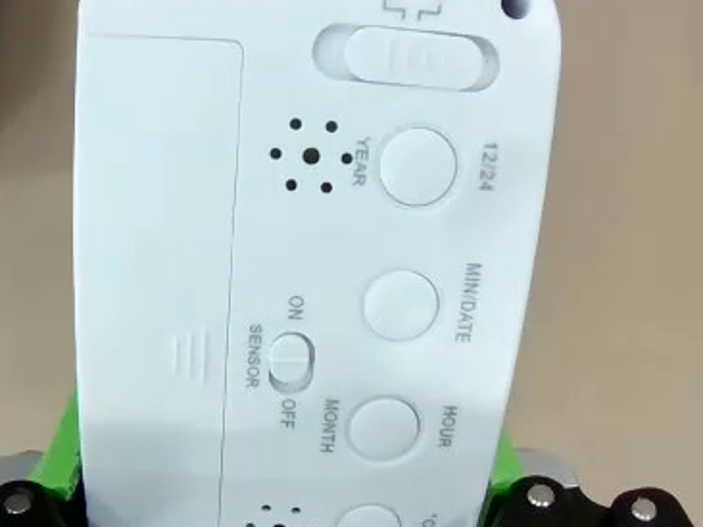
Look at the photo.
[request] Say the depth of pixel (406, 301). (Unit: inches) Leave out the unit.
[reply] 3.9
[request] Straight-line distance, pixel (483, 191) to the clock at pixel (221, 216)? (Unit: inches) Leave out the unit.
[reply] 1.4
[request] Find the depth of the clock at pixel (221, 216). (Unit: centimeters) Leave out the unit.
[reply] 9.2
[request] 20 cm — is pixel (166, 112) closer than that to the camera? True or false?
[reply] true
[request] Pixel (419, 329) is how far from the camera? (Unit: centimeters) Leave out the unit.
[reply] 10.1
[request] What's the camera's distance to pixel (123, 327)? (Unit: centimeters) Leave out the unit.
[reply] 9.6
